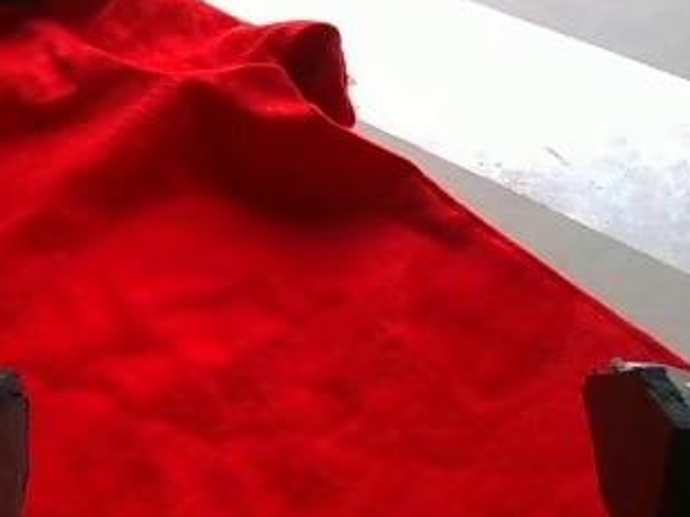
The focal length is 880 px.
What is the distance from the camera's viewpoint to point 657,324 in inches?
8.08

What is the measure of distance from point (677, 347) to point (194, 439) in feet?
0.351

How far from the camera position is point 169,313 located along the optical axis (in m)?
0.207

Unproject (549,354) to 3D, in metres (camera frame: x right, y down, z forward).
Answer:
(0.043, 0.021, 0.196)

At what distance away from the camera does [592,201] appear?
0.750ft

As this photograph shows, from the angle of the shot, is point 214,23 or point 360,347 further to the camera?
point 214,23

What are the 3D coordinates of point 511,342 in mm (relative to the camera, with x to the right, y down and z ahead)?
(36, 19, 199)

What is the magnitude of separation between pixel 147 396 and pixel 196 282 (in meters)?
0.033

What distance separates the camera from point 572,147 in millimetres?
239

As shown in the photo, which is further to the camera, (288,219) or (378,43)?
(378,43)

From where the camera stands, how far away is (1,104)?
0.257 metres

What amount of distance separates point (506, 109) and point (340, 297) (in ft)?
0.258

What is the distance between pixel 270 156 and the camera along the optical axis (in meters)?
0.230

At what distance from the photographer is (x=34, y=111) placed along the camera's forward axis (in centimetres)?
25.4

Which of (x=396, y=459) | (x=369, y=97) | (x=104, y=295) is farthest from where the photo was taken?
(x=369, y=97)

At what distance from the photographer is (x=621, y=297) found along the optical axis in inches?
8.28

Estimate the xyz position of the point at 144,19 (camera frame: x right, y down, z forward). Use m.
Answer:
(-0.063, -0.075, 0.275)

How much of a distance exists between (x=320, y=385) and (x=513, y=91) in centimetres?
10.9

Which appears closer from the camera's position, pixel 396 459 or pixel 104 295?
pixel 396 459

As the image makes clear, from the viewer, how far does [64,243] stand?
0.222 m

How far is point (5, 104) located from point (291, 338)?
12.3cm

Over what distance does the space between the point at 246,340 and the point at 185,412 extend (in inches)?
0.88

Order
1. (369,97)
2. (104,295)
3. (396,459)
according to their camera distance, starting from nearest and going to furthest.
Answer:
(396,459), (104,295), (369,97)
